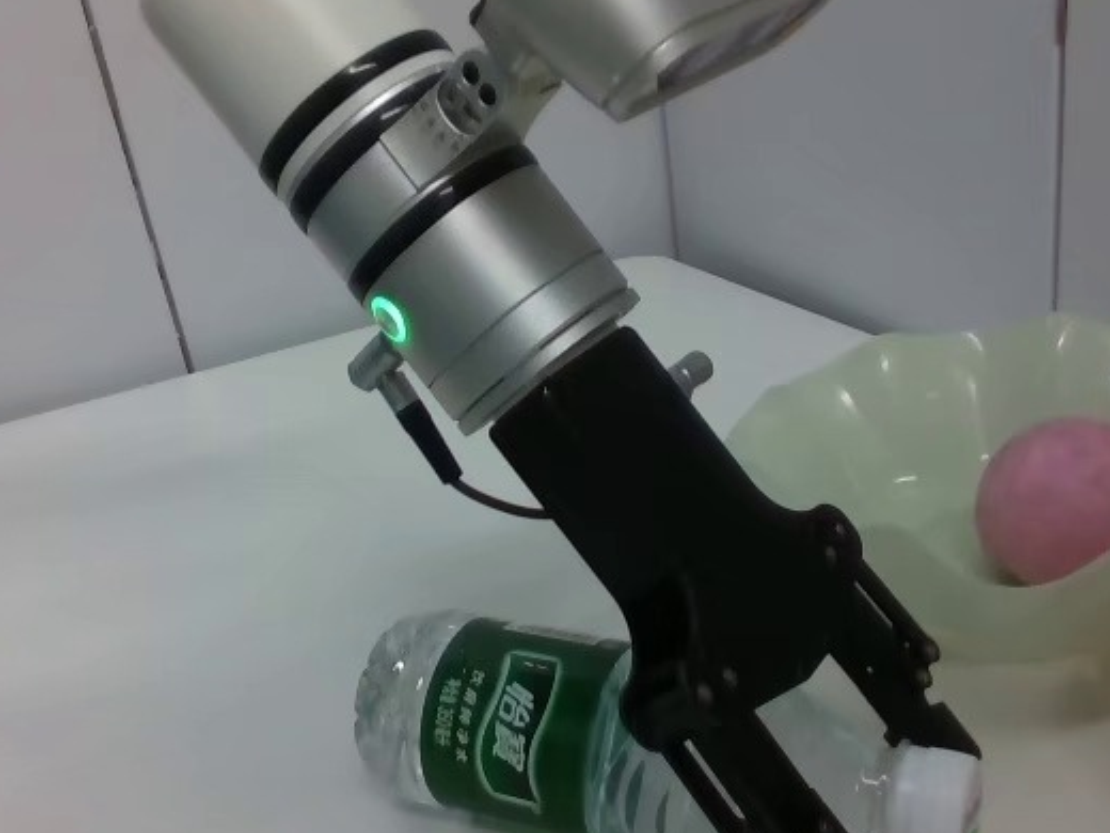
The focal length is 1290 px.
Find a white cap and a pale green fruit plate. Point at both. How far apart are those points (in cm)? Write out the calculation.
White cap: at (936, 784), depth ≈ 31.5 cm
Pale green fruit plate: at (889, 434), depth ≈ 55.0 cm
Gap in the image plane ≈ 10.9 cm
Depth gap = 55.0 - 31.5 = 23.5 cm
Straight-line distance = √(gap in the image plane² + depth gap²) = √(10.9² + 23.5²) = 25.9 cm
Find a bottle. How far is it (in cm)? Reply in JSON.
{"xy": [485, 716], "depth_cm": 37.9}
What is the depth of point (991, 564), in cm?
48.1
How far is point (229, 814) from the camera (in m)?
0.430
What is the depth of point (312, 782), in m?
0.440
